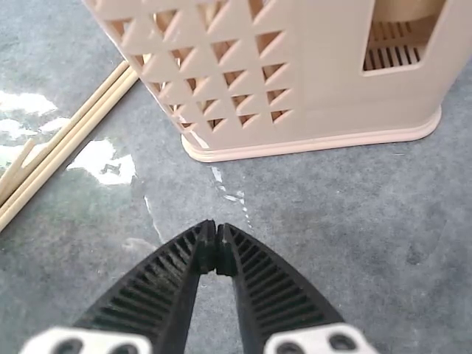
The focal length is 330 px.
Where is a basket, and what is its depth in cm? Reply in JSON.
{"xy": [318, 96], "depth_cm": 14.6}
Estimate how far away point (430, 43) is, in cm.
12.2
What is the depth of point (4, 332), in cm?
17.9
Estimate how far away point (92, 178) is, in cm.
20.9
